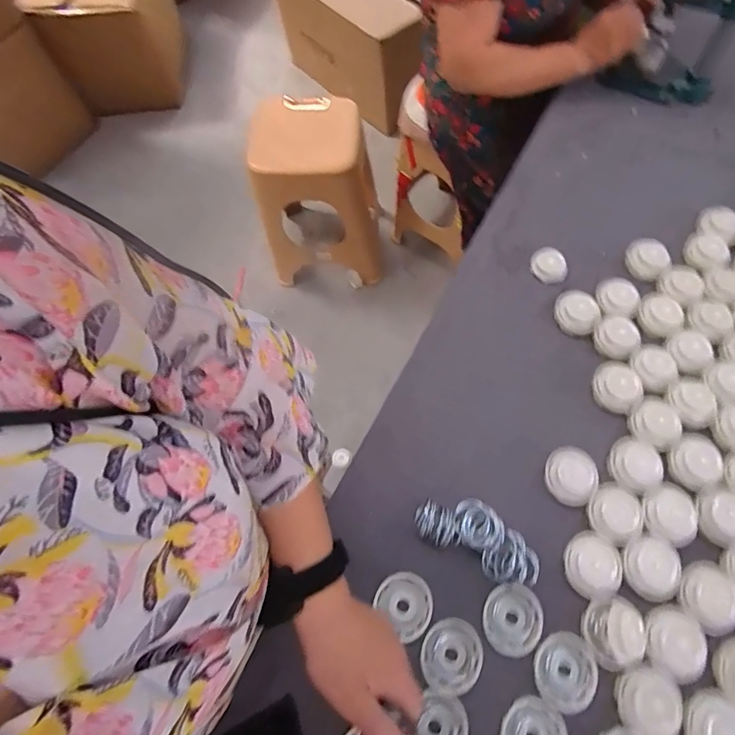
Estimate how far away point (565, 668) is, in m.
0.46
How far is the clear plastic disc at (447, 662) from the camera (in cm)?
46.8
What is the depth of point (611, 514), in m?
0.51
